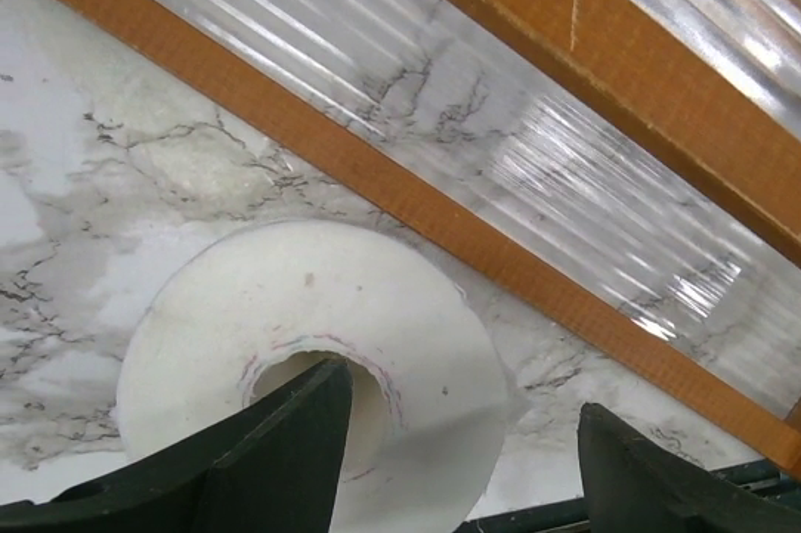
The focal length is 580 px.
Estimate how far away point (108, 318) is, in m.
0.261
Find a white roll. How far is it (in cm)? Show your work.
Position in the image: (281, 294)
Opposite edges: (167, 283), (479, 492)
Size in pixels = sqrt((479 - 167)**2 + (492 - 283)**2) = 376 px
Actual size ~ 10.7 cm
Distance = focal length * actual size / size in pixels = 580 * 10.7 / 376 = 16.5 cm
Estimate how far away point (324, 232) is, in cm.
15.7
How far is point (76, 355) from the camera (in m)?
0.262
